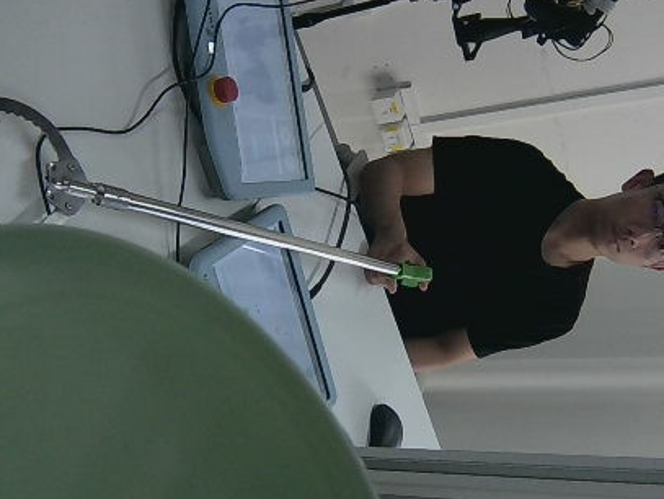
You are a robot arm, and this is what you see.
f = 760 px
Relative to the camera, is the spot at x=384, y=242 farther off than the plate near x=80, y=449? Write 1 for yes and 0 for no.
1
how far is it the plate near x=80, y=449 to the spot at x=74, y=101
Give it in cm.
56.4
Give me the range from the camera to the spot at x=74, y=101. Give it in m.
0.727
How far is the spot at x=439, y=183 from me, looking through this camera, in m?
1.543
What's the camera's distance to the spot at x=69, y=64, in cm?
72.4
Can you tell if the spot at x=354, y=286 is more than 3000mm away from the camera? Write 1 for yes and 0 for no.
0
